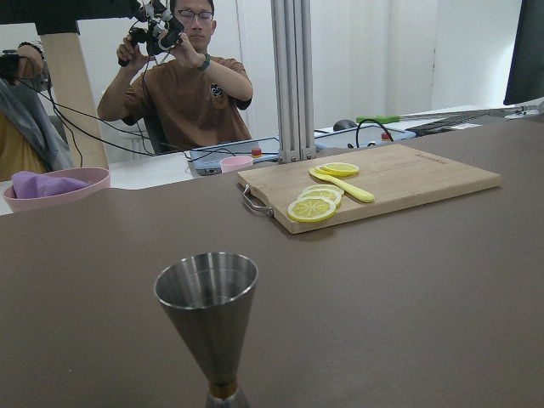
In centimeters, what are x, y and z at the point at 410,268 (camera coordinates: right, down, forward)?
(13.5, 6.1, 38.7)

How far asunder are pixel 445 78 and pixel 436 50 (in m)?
0.187

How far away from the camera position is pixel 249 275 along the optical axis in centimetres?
18.7

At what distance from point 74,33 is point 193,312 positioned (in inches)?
46.05

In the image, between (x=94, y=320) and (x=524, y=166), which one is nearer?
(x=94, y=320)

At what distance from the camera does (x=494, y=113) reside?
1.418 meters

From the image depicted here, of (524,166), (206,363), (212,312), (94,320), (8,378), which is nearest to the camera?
(212,312)

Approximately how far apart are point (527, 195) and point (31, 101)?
5.166ft

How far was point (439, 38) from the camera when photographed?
2302mm

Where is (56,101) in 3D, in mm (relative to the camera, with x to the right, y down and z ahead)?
(-610, -296, 1113)

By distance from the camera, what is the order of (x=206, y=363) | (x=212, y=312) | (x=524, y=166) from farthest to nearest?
(x=524, y=166) → (x=206, y=363) → (x=212, y=312)

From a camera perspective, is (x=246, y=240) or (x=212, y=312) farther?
(x=246, y=240)

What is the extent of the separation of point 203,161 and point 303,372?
0.913m

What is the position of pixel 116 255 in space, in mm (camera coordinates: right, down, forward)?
(-181, 57, 460)

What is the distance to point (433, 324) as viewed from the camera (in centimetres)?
30.9

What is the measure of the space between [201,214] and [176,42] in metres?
0.924

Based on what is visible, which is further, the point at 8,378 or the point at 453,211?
the point at 453,211

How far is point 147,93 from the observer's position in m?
1.581

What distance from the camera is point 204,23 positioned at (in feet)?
5.067

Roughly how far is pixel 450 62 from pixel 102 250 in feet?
8.130

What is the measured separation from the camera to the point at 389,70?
8.720ft

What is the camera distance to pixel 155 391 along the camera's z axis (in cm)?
26.9

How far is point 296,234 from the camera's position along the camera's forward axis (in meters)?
0.474
